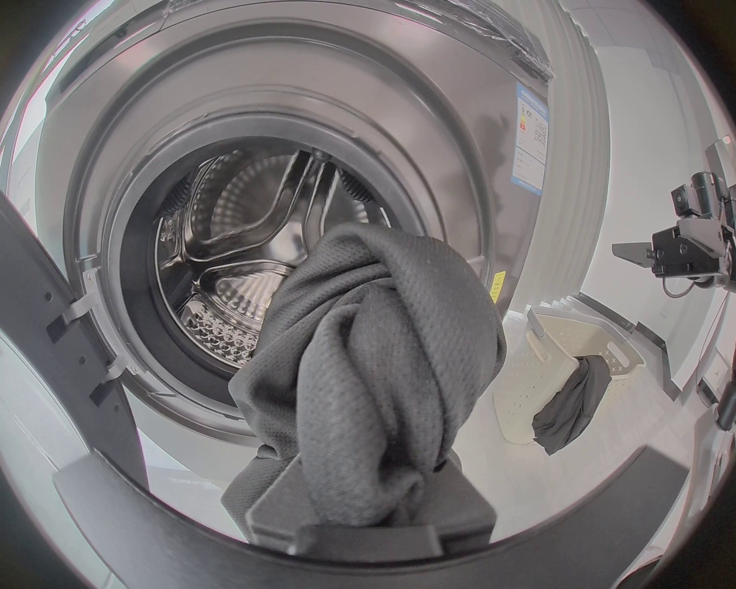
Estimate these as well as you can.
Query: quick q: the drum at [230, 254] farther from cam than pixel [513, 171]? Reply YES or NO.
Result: YES
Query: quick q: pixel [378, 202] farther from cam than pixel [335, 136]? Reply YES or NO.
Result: YES
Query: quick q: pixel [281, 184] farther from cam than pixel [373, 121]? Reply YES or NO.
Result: YES
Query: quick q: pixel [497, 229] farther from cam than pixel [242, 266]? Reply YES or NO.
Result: NO
